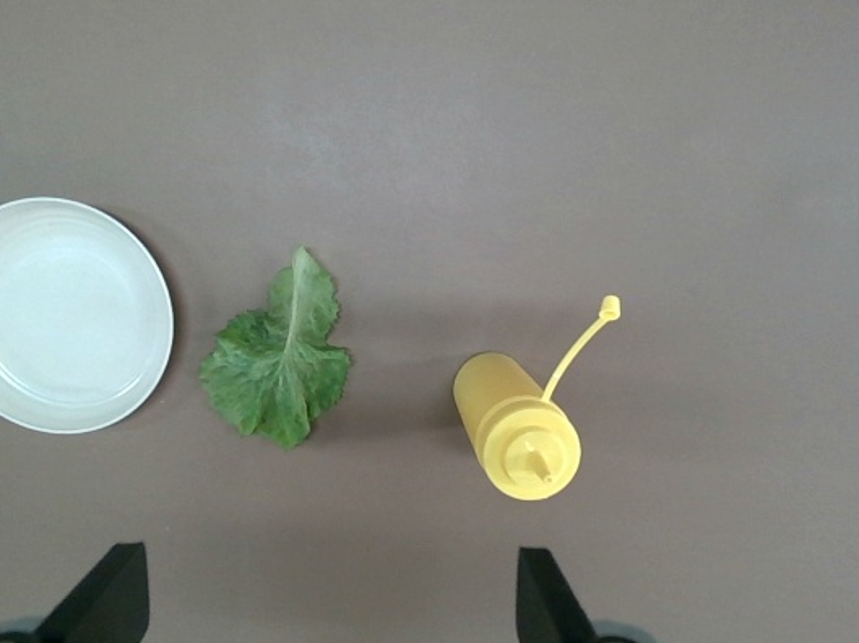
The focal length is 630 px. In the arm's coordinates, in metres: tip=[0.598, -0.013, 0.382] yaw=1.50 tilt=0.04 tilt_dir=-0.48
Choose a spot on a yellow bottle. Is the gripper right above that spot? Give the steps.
Yellow bottle: at (523, 435)
Spot straight below the gripper: (370, 337)
Error right in the image ~ 0.097 m
Error up in the image ~ -0.035 m
Image right, in the arm's axes = (cos(yaw), sin(yaw)) = (cos(1.50), sin(1.50)) = (0.071, 0.997)
Image up, in the arm's axes = (-sin(yaw), cos(yaw)) = (-0.997, 0.071)
Move = error right * image right + error up * image up = 0.097 * (0.071, 0.997) + (-0.035) * (-0.997, 0.071) = (0.042, 0.094) m
Target = tip + move = (0.598, -0.013) + (0.042, 0.094) = (0.640, 0.081) m
Distance to move = sqrt(0.042**2 + 0.094**2) = 0.103 m
Lined up (within 0.02 m)? 0.103 >= 0.02, so no
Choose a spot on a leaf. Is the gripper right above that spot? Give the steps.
Leaf: at (270, 375)
Spot straight below the gripper: (370, 337)
Error right in the image ~ -0.084 m
Error up in the image ~ -0.029 m
Image right, in the arm's axes = (cos(yaw), sin(yaw)) = (cos(1.50), sin(1.50)) = (0.071, 0.997)
Image up, in the arm's axes = (-sin(yaw), cos(yaw)) = (-0.997, 0.071)
Move = error right * image right + error up * image up = -0.084 * (0.071, 0.997) + (-0.029) * (-0.997, 0.071) = (0.023, -0.086) m
Target = tip + move = (0.598, -0.013) + (0.023, -0.086) = (0.621, -0.099) m
Distance to move = sqrt(0.023**2 + (-0.086)**2) = 0.089 m
Lined up (within 0.02 m)? 0.089 >= 0.02, so no
